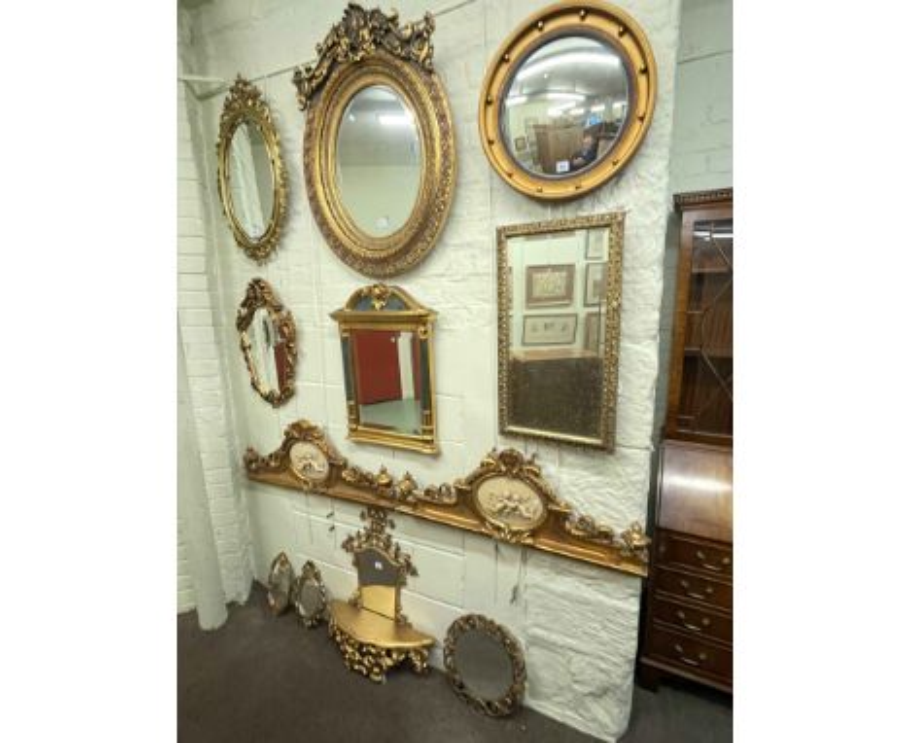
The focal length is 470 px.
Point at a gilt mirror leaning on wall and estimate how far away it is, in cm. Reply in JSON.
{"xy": [560, 327], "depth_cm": 170.9}
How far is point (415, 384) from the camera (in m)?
1.993
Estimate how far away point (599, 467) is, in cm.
174.6
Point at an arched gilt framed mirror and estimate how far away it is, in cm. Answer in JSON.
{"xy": [251, 172], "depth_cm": 218.4}
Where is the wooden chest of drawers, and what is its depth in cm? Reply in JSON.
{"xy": [691, 568], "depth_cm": 190.9}
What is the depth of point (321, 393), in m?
2.284
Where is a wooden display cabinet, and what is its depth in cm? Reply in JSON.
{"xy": [702, 321], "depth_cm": 199.5}
